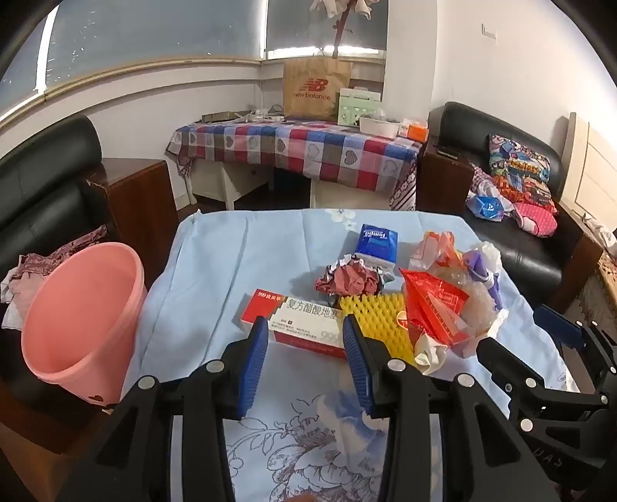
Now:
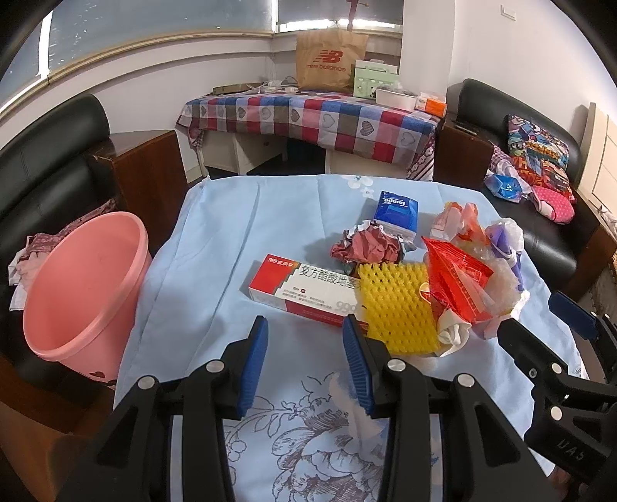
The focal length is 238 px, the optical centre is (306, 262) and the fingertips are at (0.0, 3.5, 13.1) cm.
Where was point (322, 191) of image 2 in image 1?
[307, 225]
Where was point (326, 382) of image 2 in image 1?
[313, 404]
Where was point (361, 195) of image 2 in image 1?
[343, 228]
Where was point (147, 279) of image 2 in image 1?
[144, 310]
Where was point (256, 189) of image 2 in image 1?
[245, 224]
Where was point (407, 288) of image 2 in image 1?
[385, 317]
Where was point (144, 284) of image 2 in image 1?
[141, 315]
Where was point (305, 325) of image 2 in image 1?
[293, 354]
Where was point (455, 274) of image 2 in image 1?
[430, 302]
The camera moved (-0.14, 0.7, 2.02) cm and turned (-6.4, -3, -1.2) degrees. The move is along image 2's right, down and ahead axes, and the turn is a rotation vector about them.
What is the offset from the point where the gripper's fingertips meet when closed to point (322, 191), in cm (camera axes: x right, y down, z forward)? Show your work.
Same point in image 1: (307, 225)
Lens distortion: small
With the camera's turn undone = (307, 225) rotated by (6.4, 3, 1.2) degrees = (321, 197)
Parallax in y = 197 − 191 = 6 px, too small to triangulate
Depth ≈ 32.9 cm
Right of the camera ≈ 2.2 cm
Down from the camera ≈ -10.1 cm
Offset = (right, down, depth) − fingertips = (2.2, -10.1, 32.9) − (0.0, 3.5, 13.1) = (2.2, -13.6, 19.8) cm
If I closed now, would that point be between the fingertips? no
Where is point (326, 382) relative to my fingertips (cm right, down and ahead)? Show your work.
Same point in image 1: (313, 404)
Lens distortion: too large to triangulate
Depth ≈ 16.1 cm
Right of the camera ≈ 1.4 cm
Down from the camera ≈ 9.0 cm
Offset = (right, down, depth) − fingertips = (1.4, 9.0, 16.1) − (0.0, 3.5, 13.1) = (1.4, 5.5, 3.0) cm
If I closed now, would that point be between the fingertips? no
